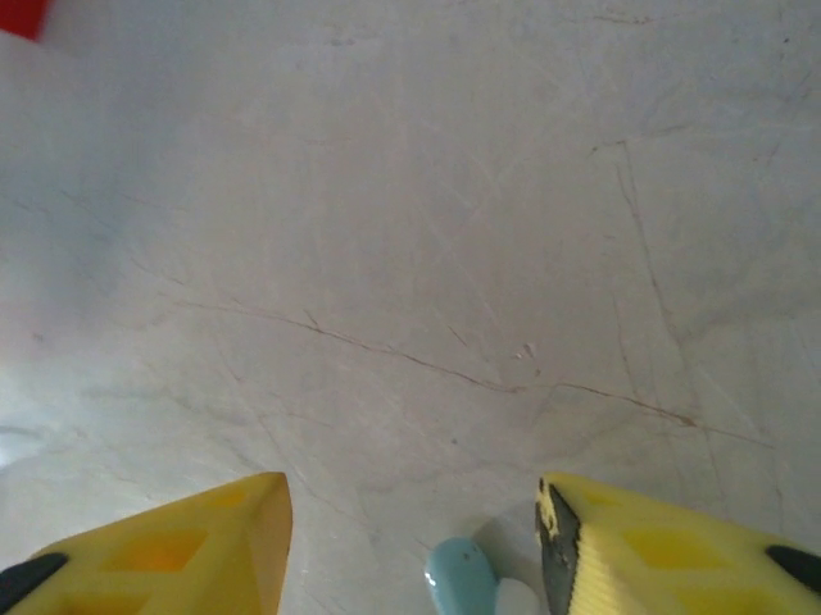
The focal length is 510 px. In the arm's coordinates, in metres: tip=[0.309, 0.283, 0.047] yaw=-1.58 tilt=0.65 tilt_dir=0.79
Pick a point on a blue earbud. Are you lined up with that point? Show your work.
Blue earbud: at (462, 581)
Where the gripper would land, going straight down: (482, 448)
Error right in the image ≈ -0.001 m
Error up in the image ≈ -0.028 m
Image right, in the arm's axes = (cos(yaw), sin(yaw)) = (cos(-1.58), sin(-1.58)) = (-0.009, -1.000)
Image up, in the arm's axes = (-sin(yaw), cos(yaw)) = (1.000, -0.009)
Move = error right * image right + error up * image up = -0.001 * (-0.009, -1.000) + (-0.028) * (1.000, -0.009) = (-0.028, 0.001) m
Goal = tip + move = (0.309, 0.283) + (-0.028, 0.001) = (0.281, 0.284) m
Length of the move = sqrt((-0.028)^2 + 0.001^2) = 0.028 m
Lined up (within 0.02 m)? 0.028 >= 0.02, so no
